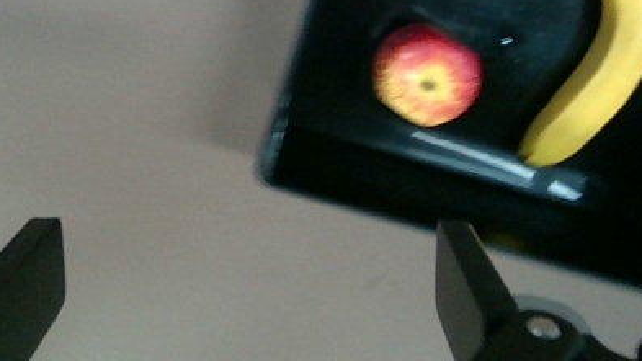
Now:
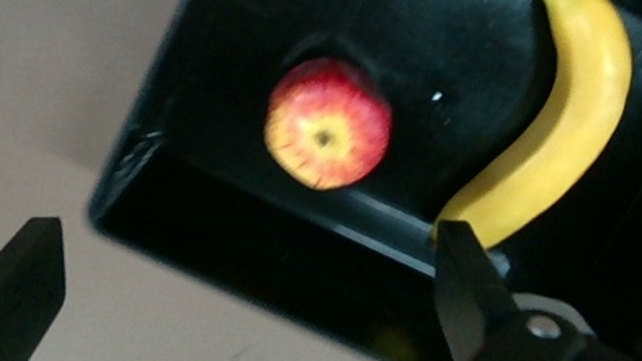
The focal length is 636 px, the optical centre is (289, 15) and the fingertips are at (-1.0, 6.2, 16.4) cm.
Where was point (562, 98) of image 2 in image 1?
[611, 25]
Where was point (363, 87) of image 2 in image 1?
[451, 40]
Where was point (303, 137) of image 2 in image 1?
[412, 87]
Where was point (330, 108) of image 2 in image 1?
[430, 61]
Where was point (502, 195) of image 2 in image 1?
[575, 110]
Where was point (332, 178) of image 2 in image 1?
[440, 116]
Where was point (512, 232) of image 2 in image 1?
[588, 139]
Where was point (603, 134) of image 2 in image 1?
out of view
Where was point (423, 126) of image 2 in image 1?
[499, 67]
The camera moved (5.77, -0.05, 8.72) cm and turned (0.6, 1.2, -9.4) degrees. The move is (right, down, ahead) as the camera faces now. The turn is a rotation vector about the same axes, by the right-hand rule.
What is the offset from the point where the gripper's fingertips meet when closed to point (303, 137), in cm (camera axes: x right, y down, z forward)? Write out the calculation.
Match in image 1: (412, 87)
Lens distortion: small
Without the rotation = (412, 87) rotated by (-0.6, -1.2, 9.4) degrees = (385, 111)
Parallax in x = 385 - 303 = 82 px
Pixels from centre = 385 - 289 = 96 px
Depth = (focal length * move right - pixels from centre * move ahead) / parallax = (636 * 5.77 - 96 * 8.72) / 82 = (3669.72 - 837.12) / 82 = 2832.6 / 82 = 34.5 cm
Right of the camera = (x - centre x) * depth / focal length = (303 - 289) * 34.5 / 636 = 0.8 cm
Down from the camera = (y - centre y) * depth / focal length = (137 - 15) * 34.5 / 636 = 6.6 cm
Offset = (right, down, depth) - fingertips = (0.8, 6.6, 34.5) - (-1.0, 6.2, 16.4) = (1.8, 0.4, 18.1) cm
Would closing now pinch that exact spot? no
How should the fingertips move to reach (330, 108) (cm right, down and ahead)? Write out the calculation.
Match in image 1: (430, 61)
Lens distortion: small
Without the rotation = (430, 61) rotated by (-0.6, -1.2, 9.4) degrees = (406, 89)
Parallax in x = 406 - 330 = 76 px
Pixels from centre = 406 - 289 = 117 px
Depth = (focal length * move right - pixels from centre * move ahead) / parallax = (636 * 5.77 - 117 * 8.72) / 76 = (3669.72 - 1020.24) / 76 = 2649.48 / 76 = 34.9 cm
Right of the camera = (x - centre x) * depth / focal length = (330 - 289) * 34.9 / 636 = 2.2 cm
Down from the camera = (y - centre y) * depth / focal length = (108 - 15) * 34.9 / 636 = 5.1 cm
Offset = (right, down, depth) - fingertips = (2.2, 5.1, 34.9) - (-1.0, 6.2, 16.4) = (3.2, -1.1, 18.5) cm
Would closing now pinch that exact spot? no
